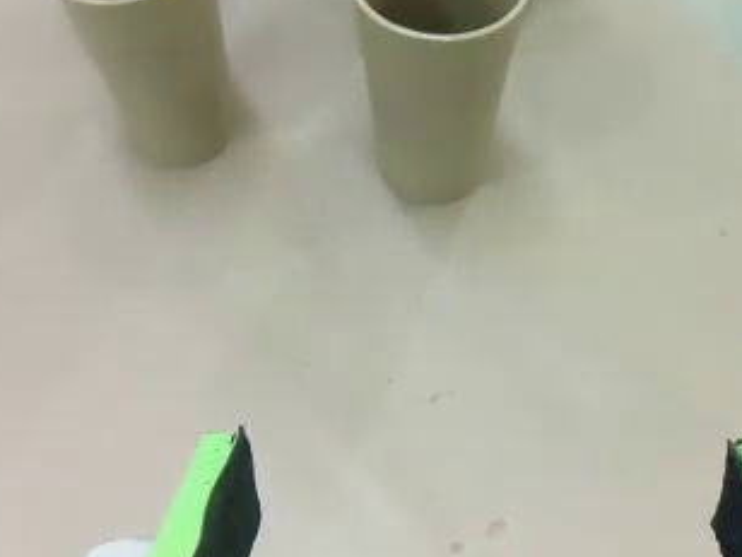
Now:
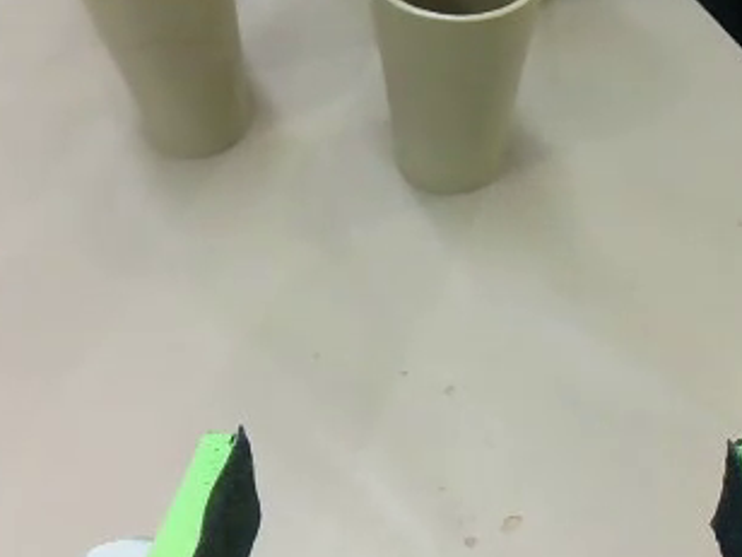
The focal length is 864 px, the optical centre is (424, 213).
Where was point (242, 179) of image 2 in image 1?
[227, 188]
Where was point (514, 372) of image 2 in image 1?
[496, 380]
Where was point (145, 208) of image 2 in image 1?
[132, 217]
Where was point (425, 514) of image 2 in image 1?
[410, 520]
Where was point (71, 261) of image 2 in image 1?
[59, 271]
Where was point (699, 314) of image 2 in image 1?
[678, 322]
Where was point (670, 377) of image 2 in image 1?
[649, 384]
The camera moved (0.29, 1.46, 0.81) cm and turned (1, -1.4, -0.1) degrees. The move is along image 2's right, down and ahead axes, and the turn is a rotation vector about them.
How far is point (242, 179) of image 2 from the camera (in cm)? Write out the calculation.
Match in image 1: (227, 188)
Lens distortion: small
Without the rotation = (227, 188) rotated by (-1, 1.4, 0.1) degrees = (249, 203)
Shift in y = 203 - 179 = 24 px
Pixels from centre = 203 - 213 = -10 px
Depth = (focal length * move down - pixels from centre * move ahead) / shift = (864 * 1.46 - (-10) * 0.81) / 24 = (1261.44 - (-8.1)) / 24 = 1269.54 / 24 = 52.9 cm
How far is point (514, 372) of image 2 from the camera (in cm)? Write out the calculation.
Match in image 1: (496, 380)
Lens distortion: small
Without the rotation = (496, 380) rotated by (-1, 1.4, 0.1) degrees = (517, 396)
Shift in y = 396 - 372 = 24 px
Pixels from centre = 396 - 213 = 183 px
Depth = (focal length * move down - pixels from centre * move ahead) / shift = (864 * 1.46 - 183 * 0.81) / 24 = (1261.44 - 148.23) / 24 = 1113.21 / 24 = 46.4 cm
